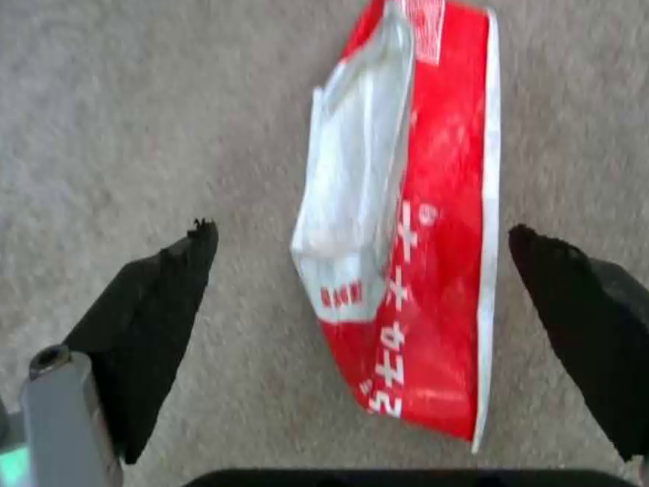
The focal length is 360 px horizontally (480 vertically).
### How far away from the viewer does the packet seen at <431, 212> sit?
162 millimeters

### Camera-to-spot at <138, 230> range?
203 millimeters

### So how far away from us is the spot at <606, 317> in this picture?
82 millimeters

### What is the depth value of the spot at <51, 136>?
215 millimeters

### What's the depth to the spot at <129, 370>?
77 millimeters

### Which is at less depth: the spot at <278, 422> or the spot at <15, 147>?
The spot at <278, 422>

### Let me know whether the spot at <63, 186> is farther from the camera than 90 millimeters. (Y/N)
Y

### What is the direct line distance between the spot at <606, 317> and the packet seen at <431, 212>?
85 millimeters

